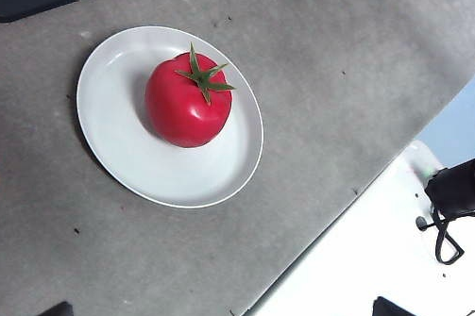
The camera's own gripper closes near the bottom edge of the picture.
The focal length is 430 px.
| L/R offset from the fingertips to the tomato @ (188, 101) (metres; count right as positive) | -0.031 |
| the white plate @ (127, 151) left/right of gripper | left |
| wrist-cam vertical offset from the tool axis to the tomato @ (188, 101) (metres; positive means down) | -0.029 |
| the tomato @ (188, 101) along-axis offset from fingertips (metres) | 0.266 |
